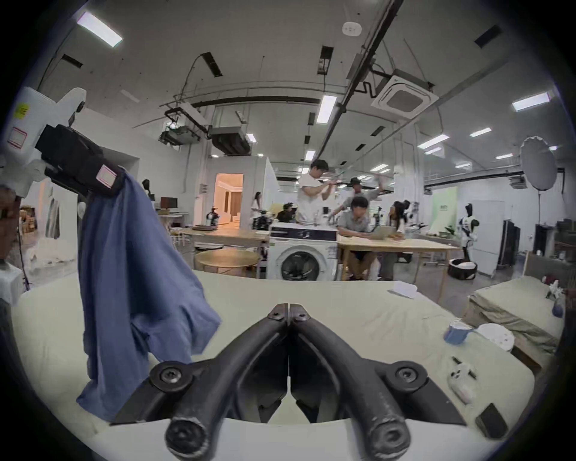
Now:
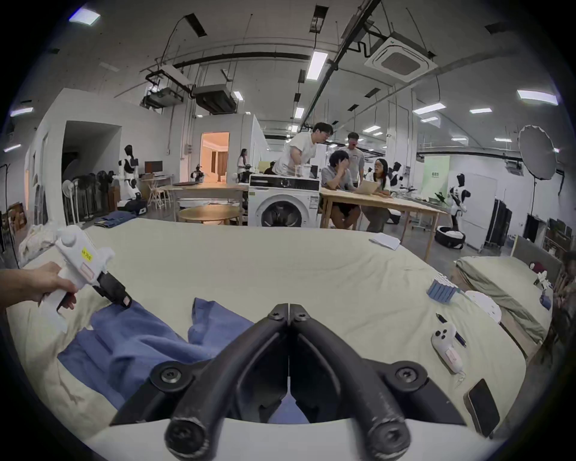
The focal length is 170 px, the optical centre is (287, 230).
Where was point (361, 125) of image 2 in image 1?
[369, 165]
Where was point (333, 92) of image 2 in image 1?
[341, 134]
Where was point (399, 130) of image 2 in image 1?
[405, 165]
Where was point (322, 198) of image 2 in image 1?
[340, 248]
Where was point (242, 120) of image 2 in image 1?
[256, 163]
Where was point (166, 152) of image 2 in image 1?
[182, 190]
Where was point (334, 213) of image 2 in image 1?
[350, 260]
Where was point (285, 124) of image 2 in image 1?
[296, 166]
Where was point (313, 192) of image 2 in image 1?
[331, 243]
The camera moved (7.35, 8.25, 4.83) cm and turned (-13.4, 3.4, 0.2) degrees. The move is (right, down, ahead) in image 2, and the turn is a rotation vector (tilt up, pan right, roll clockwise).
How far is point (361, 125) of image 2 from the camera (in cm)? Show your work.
Match in image 1: (369, 165)
Lens distortion: too large to triangulate
Estimated depth ≈ 677.5 cm
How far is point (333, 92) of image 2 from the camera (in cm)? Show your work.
Match in image 1: (341, 134)
Lens distortion: too large to triangulate
Estimated depth ≈ 602.9 cm
